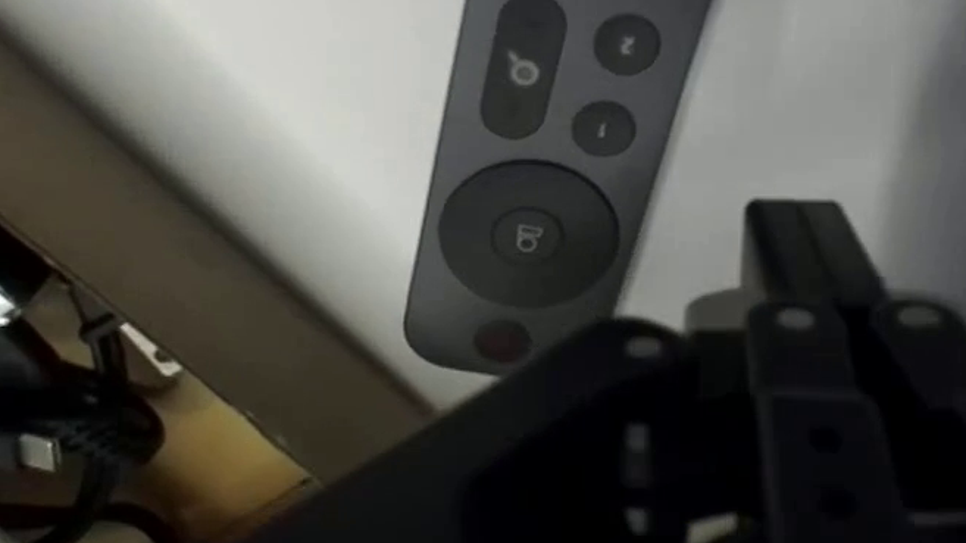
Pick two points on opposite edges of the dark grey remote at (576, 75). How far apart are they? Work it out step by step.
Physical size: about 4.8 cm
Edges: (455, 50), (683, 97)
Apparent size = sqrt((683 - 455)^2 + (97 - 50)^2) = 233 px
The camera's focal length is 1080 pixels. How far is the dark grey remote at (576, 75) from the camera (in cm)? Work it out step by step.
Depth = focal length * physical size / apparent size = 1080 * 4.8 / 233 = 22.2 cm
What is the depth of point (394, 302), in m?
0.254
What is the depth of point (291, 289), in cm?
25.0
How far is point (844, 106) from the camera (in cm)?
23.3
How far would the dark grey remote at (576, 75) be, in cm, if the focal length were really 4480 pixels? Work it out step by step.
Depth = focal length * physical size / apparent size = 4480 * 4.8 / 233 = 92.3 cm
